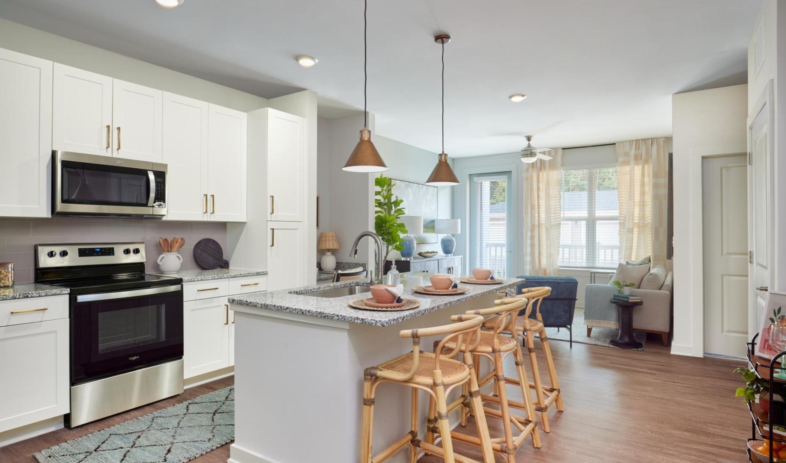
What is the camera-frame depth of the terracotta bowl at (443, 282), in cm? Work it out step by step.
Edges: (430, 281), (453, 281)
Real size parallel to the image plane ≈ 13.6 cm
Apparent size = 453 - 430 = 23 px
Focal length ≈ 440 px
Distance from the camera = focal length × real size / apparent size = 440 × 13.6 / 23 = 260.2 cm
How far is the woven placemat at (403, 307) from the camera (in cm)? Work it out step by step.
Edges: (348, 304), (419, 305)
Real size parallel to the image plane ≈ 33.5 cm
Apparent size = √((419 - 348)² + (305 - 304)²) = 71 px
Distance from the camera = focal length × real size / apparent size = 440 × 33.5 / 71 = 207.6 cm
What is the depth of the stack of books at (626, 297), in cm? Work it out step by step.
Edges: (612, 296), (641, 299)
Real size parallel to the image plane ≈ 31.9 cm
Apparent size = √((641 - 612)² + (299 - 296)²) = 29 px
Distance from the camera = focal length × real size / apparent size = 440 × 31.9 / 29 = 484.0 cm
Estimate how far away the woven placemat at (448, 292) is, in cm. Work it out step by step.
Edges: (412, 289), (467, 290)
Real size parallel to the image plane ≈ 31.8 cm
Apparent size = √((467 - 412)² + (290 - 289)²) = 55 px
Distance from the camera = focal length × real size / apparent size = 440 × 31.8 / 55 = 254.4 cm
